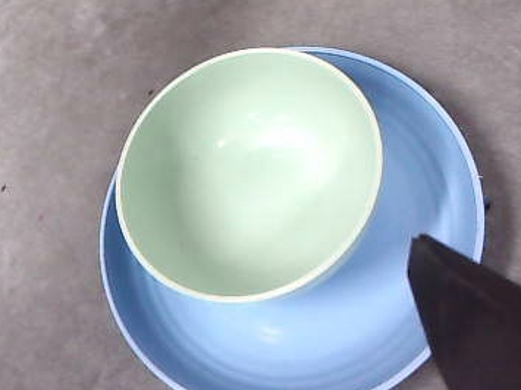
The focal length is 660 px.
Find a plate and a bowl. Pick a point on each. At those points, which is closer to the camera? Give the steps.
Plate: pixel (305, 354), depth ≈ 31.9 cm
Bowl: pixel (250, 170), depth ≈ 37.9 cm
Comparison: 31.9 < 37.9
Answer: plate
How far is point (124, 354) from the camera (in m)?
0.360
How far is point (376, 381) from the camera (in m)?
0.289
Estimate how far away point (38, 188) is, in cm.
43.8
